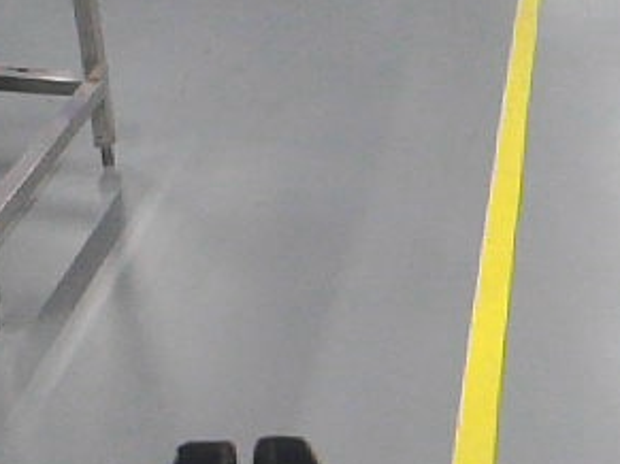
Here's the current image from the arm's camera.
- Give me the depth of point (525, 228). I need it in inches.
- Point (525, 228) sits about 77.3 inches away.
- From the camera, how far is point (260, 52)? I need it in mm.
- 2633 millimeters from the camera.
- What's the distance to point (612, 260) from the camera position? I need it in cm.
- Maybe 188.0 centimeters.
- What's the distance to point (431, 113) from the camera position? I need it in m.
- Roughly 2.343 meters.
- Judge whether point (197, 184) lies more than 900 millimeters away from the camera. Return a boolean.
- true
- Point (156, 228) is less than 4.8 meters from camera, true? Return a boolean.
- true
